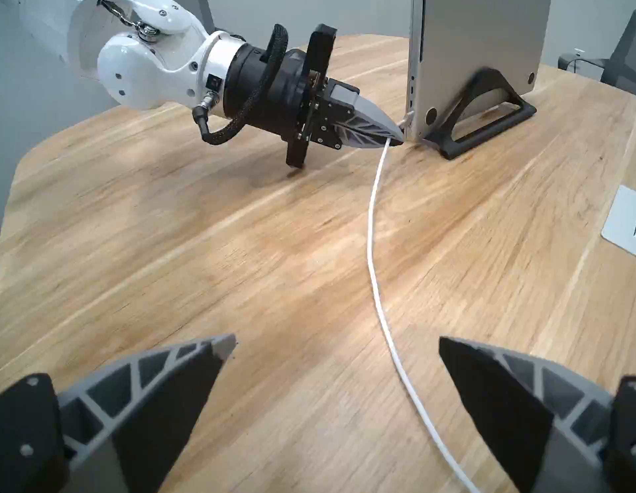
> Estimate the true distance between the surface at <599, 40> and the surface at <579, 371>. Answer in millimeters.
They're about 2450 millimeters apart.
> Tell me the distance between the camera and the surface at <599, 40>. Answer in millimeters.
Somewhere near 1521 millimeters.
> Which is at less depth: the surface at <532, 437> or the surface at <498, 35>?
The surface at <532, 437> is closer to the camera.
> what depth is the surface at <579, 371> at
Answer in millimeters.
176 millimeters from the camera.
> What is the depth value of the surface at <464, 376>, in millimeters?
Depth: 90 millimeters.
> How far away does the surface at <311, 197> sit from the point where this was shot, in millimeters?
The depth is 326 millimeters.
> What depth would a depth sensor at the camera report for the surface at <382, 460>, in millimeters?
Its depth is about 158 millimeters.
